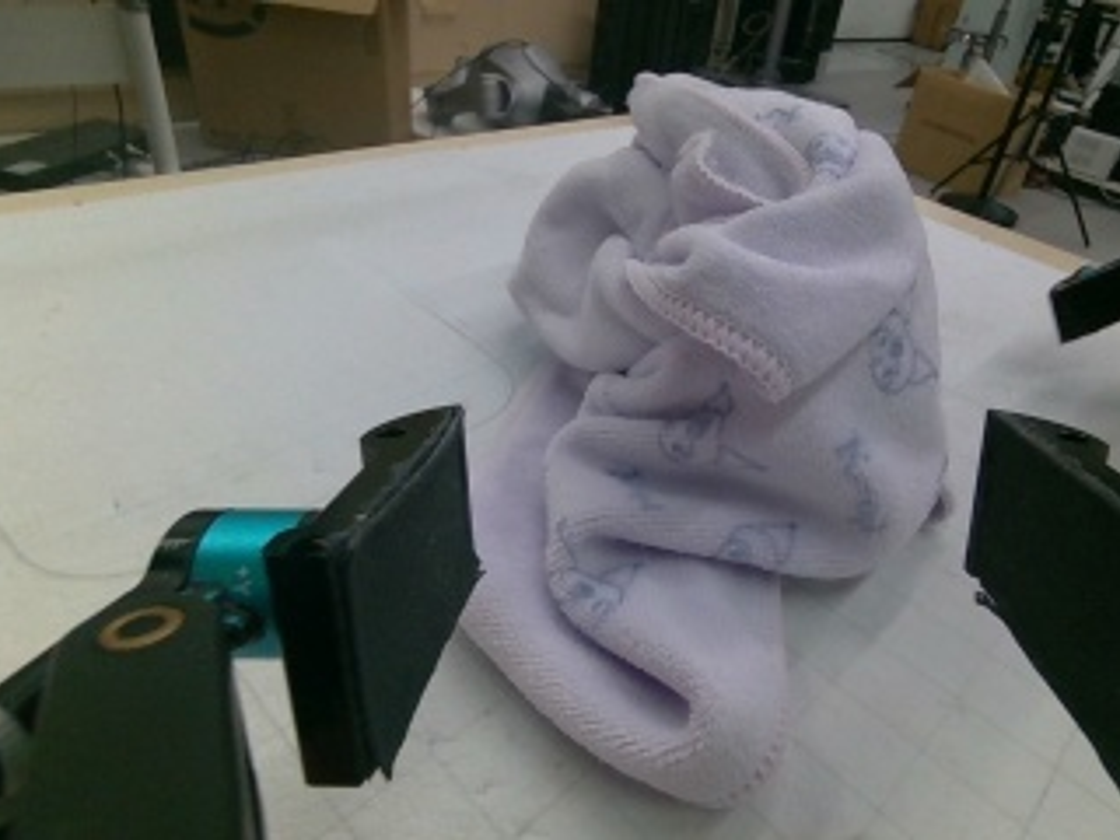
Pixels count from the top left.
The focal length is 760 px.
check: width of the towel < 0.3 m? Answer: yes
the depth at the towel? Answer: about 0.182 m
